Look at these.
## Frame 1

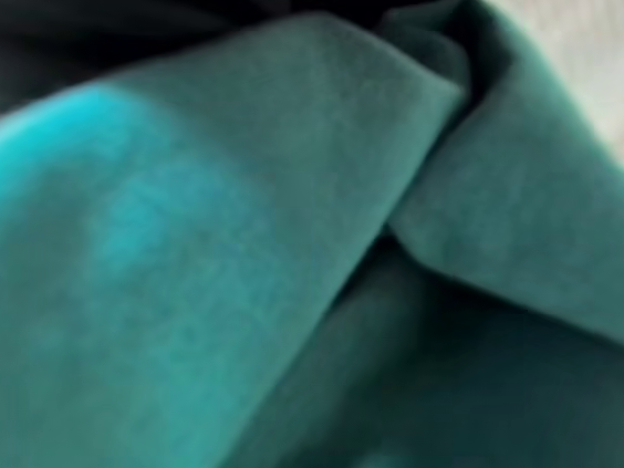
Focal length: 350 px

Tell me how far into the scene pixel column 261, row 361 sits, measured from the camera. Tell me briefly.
Pixel column 261, row 361 sits 6.4 centimetres from the camera.
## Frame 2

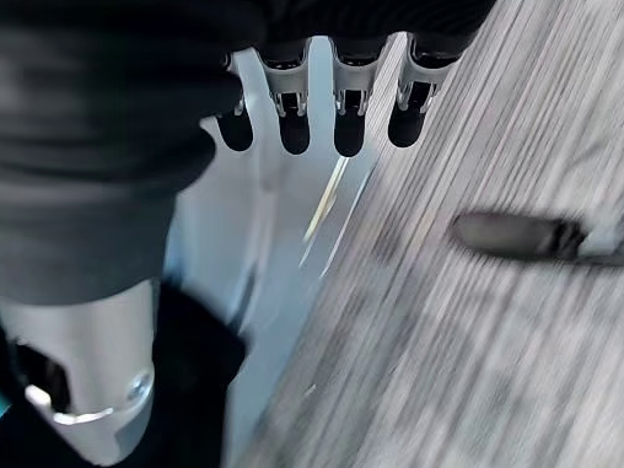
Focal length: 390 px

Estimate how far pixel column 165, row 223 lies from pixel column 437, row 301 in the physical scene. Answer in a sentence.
Measured in 3D, the distance from pixel column 437, row 301 to pixel column 165, row 223 is 42.6 centimetres.
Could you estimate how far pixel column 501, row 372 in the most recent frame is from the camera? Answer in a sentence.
Along the camera's viewing axis, pixel column 501, row 372 in the most recent frame is 42.0 centimetres out.
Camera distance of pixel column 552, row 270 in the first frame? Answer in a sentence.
Seen from the camera, pixel column 552, row 270 in the first frame lies at a depth of 8.1 centimetres.
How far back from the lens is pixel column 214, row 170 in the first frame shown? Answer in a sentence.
Measured from the camera, pixel column 214, row 170 in the first frame shown is 6.7 centimetres away.
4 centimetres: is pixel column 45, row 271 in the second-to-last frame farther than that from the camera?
yes
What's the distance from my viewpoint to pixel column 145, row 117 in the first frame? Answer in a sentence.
The distance from the camera to pixel column 145, row 117 in the first frame comes out to 6.5 centimetres.
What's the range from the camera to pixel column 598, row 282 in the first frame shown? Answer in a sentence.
Along the camera's viewing axis, pixel column 598, row 282 in the first frame shown is 8.1 centimetres out.
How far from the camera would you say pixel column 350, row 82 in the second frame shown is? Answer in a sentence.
In camera coordinates, pixel column 350, row 82 in the second frame shown has a depth of 15.8 centimetres.
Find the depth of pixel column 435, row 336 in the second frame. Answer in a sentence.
Along the camera's viewing axis, pixel column 435, row 336 in the second frame is 44.1 centimetres out.
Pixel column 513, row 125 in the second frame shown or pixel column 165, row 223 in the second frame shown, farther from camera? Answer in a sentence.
Given pixel column 513, row 125 in the second frame shown and pixel column 165, row 223 in the second frame shown, the farther one from the lens is pixel column 513, row 125 in the second frame shown.
